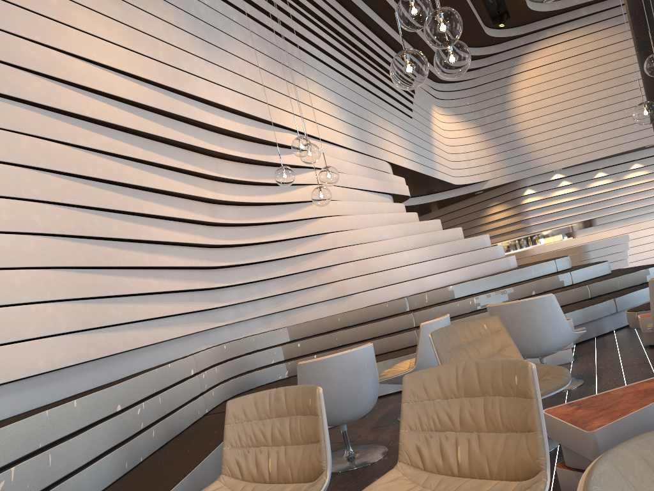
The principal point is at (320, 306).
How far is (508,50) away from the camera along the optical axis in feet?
41.9

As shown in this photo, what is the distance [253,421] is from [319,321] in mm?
3563

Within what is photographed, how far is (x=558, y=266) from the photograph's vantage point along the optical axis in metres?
7.20

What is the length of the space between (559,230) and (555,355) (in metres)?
9.91

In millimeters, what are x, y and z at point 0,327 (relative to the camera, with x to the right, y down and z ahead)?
(-1502, 99, 2642)

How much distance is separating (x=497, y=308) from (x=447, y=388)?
2.42 meters

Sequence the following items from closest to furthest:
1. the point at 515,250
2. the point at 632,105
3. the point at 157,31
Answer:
the point at 157,31 < the point at 632,105 < the point at 515,250

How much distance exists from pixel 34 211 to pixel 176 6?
238 cm

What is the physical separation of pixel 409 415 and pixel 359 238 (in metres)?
4.49

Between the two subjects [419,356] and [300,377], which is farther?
[419,356]

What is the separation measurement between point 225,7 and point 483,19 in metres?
8.49

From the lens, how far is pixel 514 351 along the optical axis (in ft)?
11.7

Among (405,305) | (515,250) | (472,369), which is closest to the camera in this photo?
(472,369)

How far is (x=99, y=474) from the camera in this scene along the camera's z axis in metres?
3.05

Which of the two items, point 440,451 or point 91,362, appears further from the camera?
point 91,362

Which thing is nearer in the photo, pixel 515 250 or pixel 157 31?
pixel 157 31

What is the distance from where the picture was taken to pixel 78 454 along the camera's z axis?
9.53 ft

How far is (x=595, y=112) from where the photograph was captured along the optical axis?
12.5 m

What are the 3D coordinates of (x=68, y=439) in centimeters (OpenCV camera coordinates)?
(-128, 68, 287)

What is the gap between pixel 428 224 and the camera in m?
7.51

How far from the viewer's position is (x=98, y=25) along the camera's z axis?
11.8ft

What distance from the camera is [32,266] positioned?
2894mm

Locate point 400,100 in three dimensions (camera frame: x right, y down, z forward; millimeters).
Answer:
(1393, -3606, 9846)
